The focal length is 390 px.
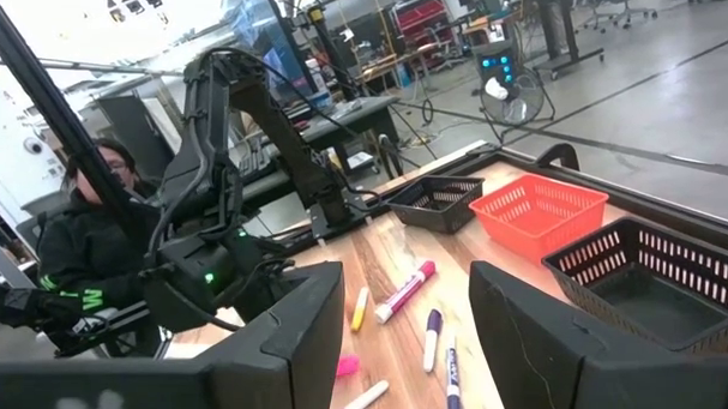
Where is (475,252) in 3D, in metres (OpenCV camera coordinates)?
(0.162, 0.070, 0.564)

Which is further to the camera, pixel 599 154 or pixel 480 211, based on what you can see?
pixel 599 154

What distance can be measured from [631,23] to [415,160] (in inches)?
141.07

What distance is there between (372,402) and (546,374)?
37.4 cm

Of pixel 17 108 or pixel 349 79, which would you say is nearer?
pixel 349 79

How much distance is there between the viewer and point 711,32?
3670 millimetres

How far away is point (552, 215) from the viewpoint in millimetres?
562

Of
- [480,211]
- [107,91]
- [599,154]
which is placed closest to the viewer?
[480,211]

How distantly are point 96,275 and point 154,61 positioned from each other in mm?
4027

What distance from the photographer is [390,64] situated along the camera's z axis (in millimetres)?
4550

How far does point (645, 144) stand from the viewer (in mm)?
2386

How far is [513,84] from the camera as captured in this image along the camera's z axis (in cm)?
345.0

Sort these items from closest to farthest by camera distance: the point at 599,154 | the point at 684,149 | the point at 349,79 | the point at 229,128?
the point at 229,128
the point at 349,79
the point at 684,149
the point at 599,154

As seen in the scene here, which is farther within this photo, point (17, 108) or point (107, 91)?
point (107, 91)

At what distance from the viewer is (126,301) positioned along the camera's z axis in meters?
1.174

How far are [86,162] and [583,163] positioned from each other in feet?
8.605

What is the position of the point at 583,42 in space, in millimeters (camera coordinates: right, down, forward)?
(2564, -1890, 4503)

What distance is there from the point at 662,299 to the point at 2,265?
4449 millimetres

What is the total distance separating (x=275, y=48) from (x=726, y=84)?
3.212 metres

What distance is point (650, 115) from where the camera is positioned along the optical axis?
8.895ft

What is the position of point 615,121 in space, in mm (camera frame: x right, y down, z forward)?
(1866, -613, 2849)

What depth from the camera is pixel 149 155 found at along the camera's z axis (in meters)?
4.149

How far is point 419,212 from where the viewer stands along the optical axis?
66.2cm
